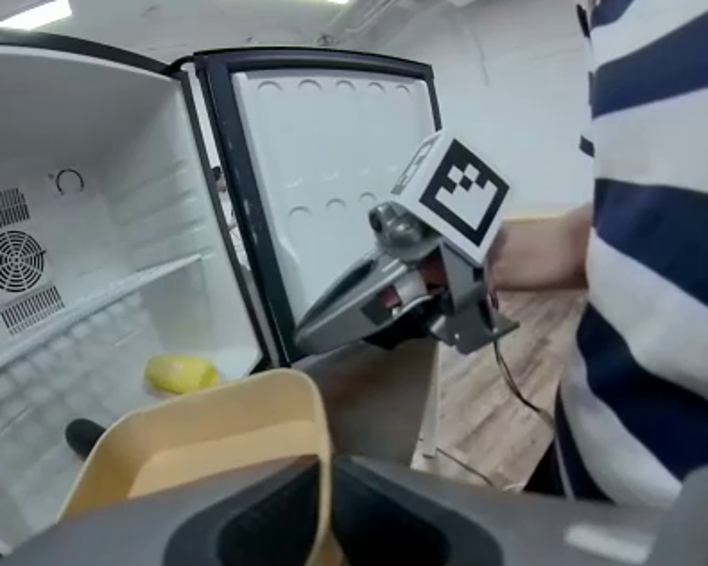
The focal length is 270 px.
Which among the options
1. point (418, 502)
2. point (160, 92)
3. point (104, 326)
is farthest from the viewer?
point (104, 326)

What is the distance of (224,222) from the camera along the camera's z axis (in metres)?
0.339

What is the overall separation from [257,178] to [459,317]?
29.0cm

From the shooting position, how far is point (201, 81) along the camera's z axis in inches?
10.87

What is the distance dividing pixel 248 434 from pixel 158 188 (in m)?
0.365

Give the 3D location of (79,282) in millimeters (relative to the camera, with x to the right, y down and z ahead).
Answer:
(-407, -17, 288)

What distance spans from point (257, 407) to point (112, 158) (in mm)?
462

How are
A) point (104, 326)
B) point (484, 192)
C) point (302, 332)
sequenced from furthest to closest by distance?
point (104, 326)
point (302, 332)
point (484, 192)

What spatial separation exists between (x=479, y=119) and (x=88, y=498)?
3.139 metres

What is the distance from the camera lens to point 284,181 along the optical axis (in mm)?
362

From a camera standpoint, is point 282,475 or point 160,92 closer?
point 282,475

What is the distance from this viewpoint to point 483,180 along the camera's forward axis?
169 mm

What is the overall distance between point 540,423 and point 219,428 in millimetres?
1522

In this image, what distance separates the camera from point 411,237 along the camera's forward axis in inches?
7.47

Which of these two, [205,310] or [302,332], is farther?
[205,310]

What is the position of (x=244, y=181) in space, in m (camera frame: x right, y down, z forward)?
(-0.135, -0.133, 0.322)

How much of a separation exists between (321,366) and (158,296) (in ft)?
1.010

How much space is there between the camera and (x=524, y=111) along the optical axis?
2.190 metres

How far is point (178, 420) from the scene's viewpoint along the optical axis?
139 mm

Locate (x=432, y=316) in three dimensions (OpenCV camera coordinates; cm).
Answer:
(6.5, 2.6, 22.0)

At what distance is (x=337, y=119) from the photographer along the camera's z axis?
1.286 ft

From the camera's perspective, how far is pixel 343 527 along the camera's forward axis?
0.273 ft

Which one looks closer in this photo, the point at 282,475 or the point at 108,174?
the point at 282,475
